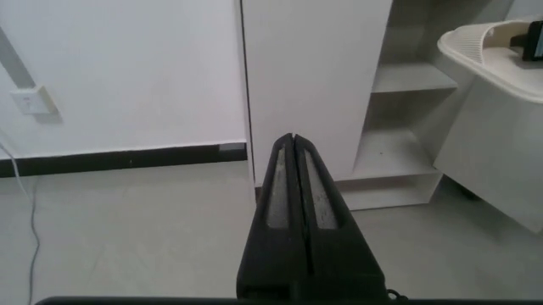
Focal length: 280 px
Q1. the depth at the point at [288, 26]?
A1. 367 mm

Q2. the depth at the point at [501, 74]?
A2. 253 mm

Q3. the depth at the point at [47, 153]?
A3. 689 mm

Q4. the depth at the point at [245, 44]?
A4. 373 mm

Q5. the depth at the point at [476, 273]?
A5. 539 mm

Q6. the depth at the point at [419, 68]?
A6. 558 mm

